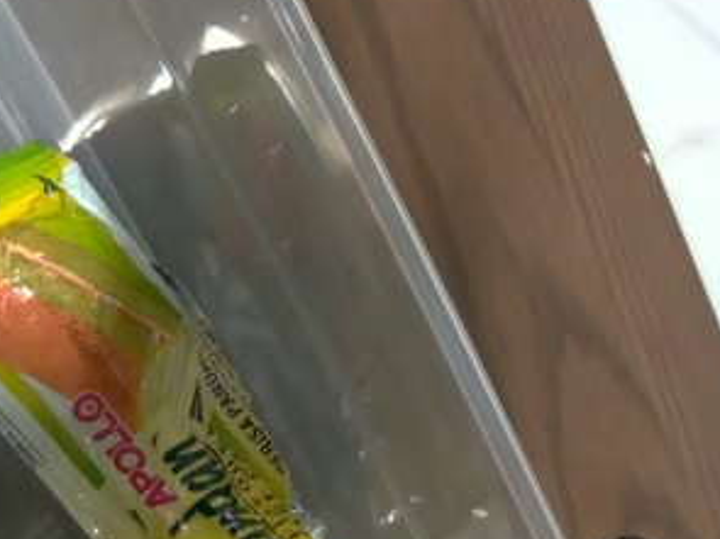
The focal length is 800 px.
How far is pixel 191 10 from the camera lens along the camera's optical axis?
0.229 metres

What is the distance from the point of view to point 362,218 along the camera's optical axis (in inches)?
10.26

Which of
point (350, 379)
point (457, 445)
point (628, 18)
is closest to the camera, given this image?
point (350, 379)

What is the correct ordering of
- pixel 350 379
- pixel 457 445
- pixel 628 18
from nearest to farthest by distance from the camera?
1. pixel 350 379
2. pixel 457 445
3. pixel 628 18

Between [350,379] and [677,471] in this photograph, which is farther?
[677,471]

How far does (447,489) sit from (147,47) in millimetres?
168

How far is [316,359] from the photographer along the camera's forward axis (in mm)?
235

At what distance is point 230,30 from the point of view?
0.236m

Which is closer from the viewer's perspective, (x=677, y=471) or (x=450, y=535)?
(x=450, y=535)

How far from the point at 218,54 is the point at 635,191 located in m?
0.202

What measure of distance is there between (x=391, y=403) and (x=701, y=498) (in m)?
0.176

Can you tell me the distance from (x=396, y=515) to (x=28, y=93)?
16.5cm

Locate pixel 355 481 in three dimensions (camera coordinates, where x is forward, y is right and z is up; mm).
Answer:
(243, -2, -65)

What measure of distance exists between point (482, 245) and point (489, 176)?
26mm

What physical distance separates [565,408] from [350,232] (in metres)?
0.115

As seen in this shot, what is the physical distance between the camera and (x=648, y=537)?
13.03 inches

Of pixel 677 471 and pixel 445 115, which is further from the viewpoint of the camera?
pixel 677 471

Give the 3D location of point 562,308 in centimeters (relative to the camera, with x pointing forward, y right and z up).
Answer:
(31.7, 7.6, -1.5)

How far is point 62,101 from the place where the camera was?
190 mm

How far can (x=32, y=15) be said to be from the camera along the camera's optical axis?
19.3 centimetres

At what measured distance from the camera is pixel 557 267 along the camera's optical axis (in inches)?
12.52

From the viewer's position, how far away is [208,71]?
0.751ft

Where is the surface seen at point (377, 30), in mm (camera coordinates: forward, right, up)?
(276, 5, 81)
